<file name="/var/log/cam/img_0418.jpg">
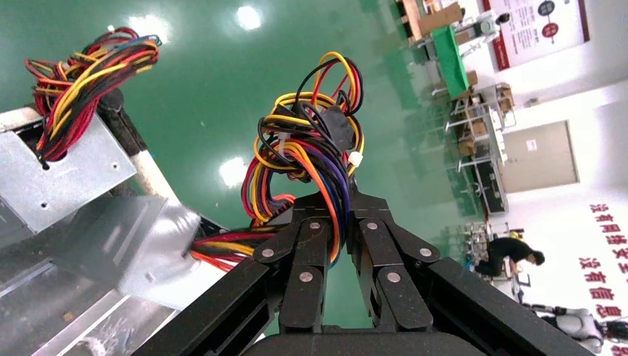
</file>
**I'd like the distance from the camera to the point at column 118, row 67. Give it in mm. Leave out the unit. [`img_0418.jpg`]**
236

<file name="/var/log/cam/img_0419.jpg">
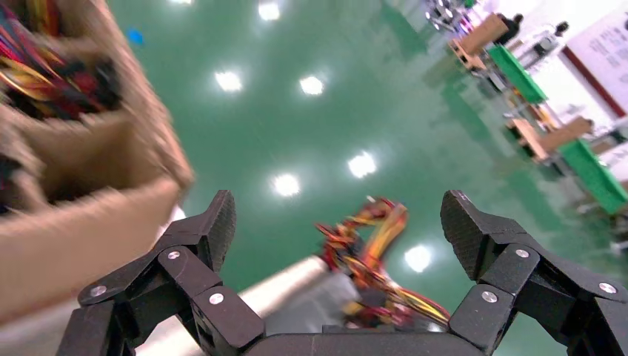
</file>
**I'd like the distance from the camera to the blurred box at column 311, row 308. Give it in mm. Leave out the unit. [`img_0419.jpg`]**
316

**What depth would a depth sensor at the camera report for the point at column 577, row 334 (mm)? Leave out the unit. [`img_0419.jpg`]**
88

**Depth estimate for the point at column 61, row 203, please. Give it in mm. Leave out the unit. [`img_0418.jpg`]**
218

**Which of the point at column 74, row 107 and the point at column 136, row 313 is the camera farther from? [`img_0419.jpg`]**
point at column 74, row 107

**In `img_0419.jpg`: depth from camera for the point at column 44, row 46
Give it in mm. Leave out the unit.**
270

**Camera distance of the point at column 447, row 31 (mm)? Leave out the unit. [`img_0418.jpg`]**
4784

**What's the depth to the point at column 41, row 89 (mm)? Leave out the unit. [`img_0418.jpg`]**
267

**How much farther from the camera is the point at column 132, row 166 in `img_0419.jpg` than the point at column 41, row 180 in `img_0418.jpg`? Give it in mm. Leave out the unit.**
95

